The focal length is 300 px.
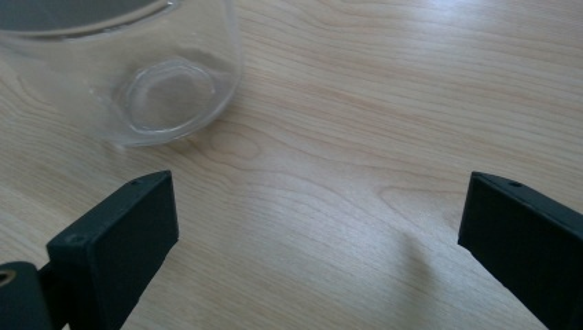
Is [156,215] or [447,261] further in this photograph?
[447,261]

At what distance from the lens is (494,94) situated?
148mm

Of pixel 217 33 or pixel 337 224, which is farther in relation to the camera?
pixel 217 33

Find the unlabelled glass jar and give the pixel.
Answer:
(131, 68)

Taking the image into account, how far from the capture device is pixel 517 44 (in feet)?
0.537

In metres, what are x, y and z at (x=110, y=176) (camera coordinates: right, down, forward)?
(-0.079, 0.005, 0.131)

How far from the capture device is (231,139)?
139 millimetres

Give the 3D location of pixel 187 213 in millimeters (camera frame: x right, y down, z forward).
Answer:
(-42, 20, 122)

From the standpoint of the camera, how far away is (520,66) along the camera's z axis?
15.6 cm

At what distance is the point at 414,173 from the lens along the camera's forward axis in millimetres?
128

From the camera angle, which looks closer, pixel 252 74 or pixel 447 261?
pixel 447 261

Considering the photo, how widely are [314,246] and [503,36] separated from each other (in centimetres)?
16.1

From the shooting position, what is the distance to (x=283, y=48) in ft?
0.543

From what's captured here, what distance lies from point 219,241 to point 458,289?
0.089 meters

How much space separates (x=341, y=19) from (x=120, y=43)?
0.129m

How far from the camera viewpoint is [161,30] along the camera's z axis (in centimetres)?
17.4

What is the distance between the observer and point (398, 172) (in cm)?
12.9

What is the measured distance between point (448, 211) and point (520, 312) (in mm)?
40
